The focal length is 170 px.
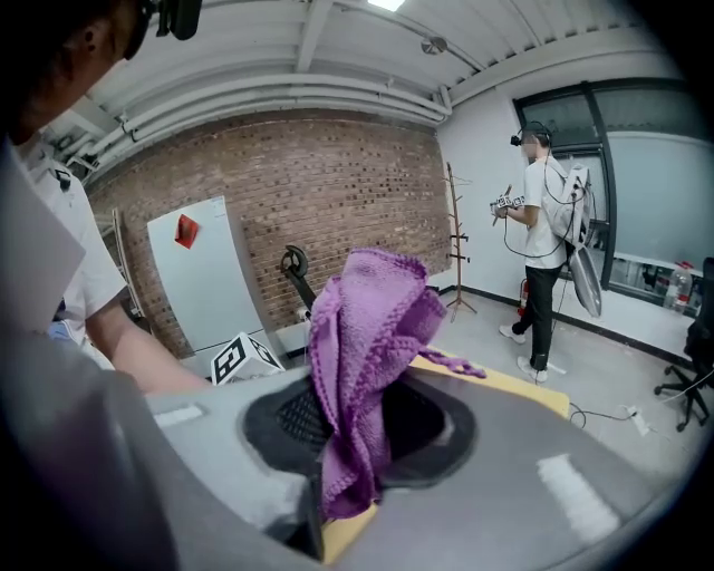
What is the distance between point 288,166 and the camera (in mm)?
1315

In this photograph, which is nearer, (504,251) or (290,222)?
(290,222)

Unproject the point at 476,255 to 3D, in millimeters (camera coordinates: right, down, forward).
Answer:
(1609, -374, 2081)

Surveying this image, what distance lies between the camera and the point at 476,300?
81.07 inches

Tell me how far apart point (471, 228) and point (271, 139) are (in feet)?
8.42

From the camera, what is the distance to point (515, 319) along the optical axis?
151.2 centimetres

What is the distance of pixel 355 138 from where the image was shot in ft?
4.93

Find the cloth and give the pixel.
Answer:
(363,358)

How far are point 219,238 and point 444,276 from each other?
271.7cm

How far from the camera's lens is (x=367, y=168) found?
5.390ft

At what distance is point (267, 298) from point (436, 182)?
2599mm

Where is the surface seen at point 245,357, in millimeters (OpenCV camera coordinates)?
(-129, 83, 158)

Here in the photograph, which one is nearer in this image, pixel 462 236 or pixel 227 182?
pixel 227 182

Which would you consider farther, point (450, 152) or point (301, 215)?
point (450, 152)

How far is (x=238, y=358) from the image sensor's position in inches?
6.30

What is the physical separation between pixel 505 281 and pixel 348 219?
2104 mm

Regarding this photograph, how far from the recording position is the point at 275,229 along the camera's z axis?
4.616ft

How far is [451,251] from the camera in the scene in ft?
8.08
